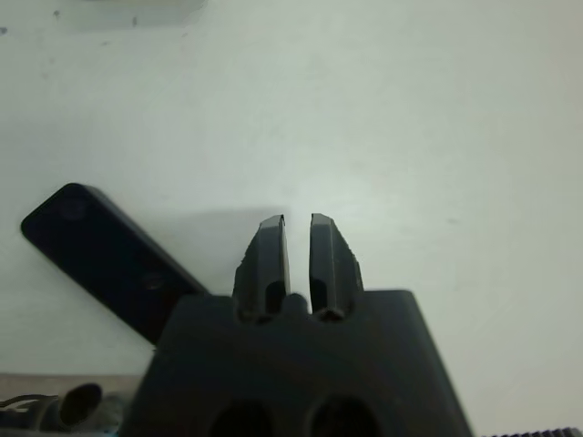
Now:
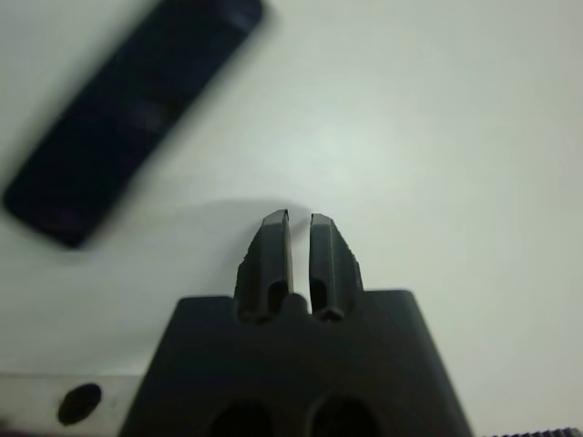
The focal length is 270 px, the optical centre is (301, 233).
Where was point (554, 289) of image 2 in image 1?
[527, 384]
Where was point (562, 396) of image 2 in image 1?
out of view
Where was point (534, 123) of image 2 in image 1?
[436, 240]
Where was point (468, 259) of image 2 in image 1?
hidden
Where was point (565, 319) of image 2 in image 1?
[555, 410]
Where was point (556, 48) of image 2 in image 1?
[444, 175]
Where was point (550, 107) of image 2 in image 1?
[452, 224]
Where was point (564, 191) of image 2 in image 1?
[500, 290]
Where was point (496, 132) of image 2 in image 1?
[393, 256]
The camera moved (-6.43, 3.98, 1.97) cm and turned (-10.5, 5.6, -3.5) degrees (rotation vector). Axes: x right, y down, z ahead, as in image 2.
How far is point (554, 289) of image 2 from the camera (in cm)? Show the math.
In image 1: (527, 384)
Lens distortion: small
Corrected for the turn = (527, 384) rotated by (10.5, -5.6, 3.5) degrees = (464, 327)
Disparity in x = 464 - 554 = -90 px
Pixels from centre = 464 - 301 = 163 px
Depth = (focal length × move right - pixels from centre × move ahead) / disparity = (270 × (-6.43) - 163 × 1.97) / (-90) = (-1736.1 - 321.11) / (-90) = -2057.21 / (-90) = 22.9 cm
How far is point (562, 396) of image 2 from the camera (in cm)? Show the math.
In image 1: out of view, so can't triangulate
Depth ≈ 34.8 cm
